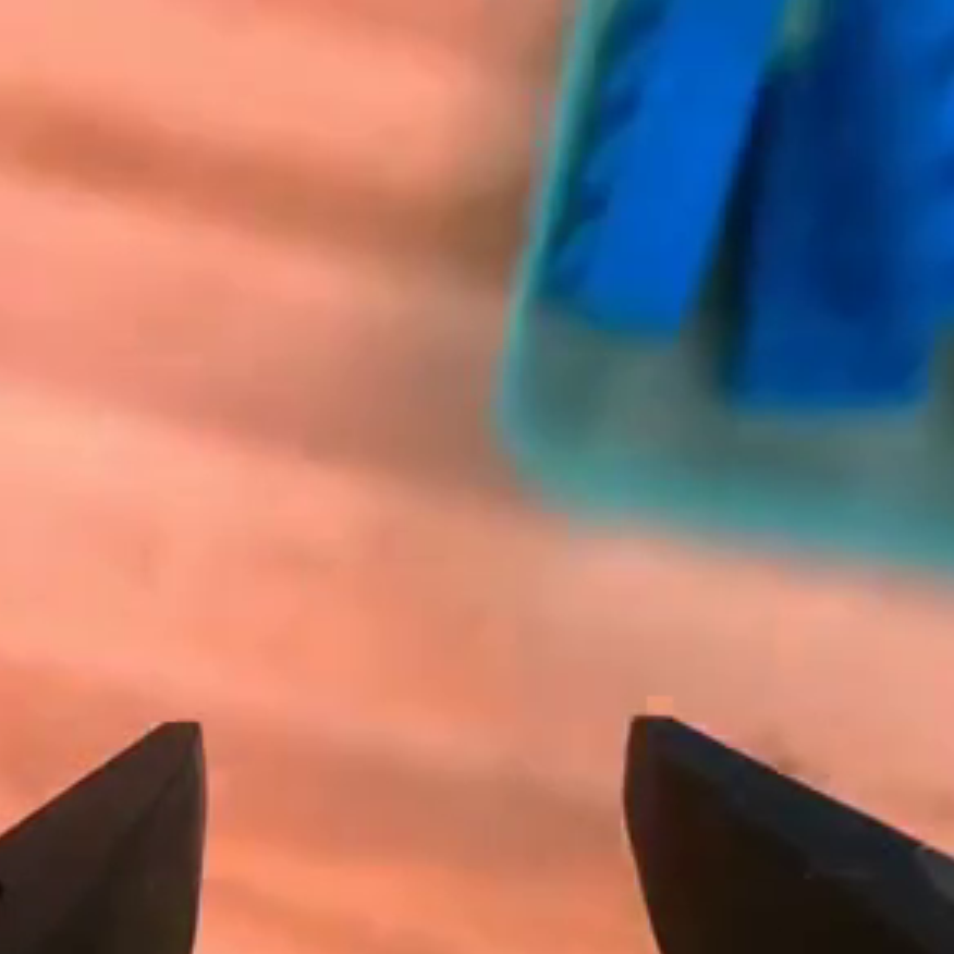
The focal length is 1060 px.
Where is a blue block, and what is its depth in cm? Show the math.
Position in the image: (651, 86)
Endpoints: (586, 130), (735, 169)
Size in pixels = sqrt((735 - 586)^2 + (169 - 130)^2) = 154 px
Actual size: about 2.8 cm
Distance from the camera = focal length * actual size / size in pixels = 1060 * 2.8 / 154 = 19.3 cm
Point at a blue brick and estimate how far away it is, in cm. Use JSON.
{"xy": [824, 354], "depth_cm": 19.8}
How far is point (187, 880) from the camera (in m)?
0.098
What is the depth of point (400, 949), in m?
0.256
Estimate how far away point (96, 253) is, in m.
0.227
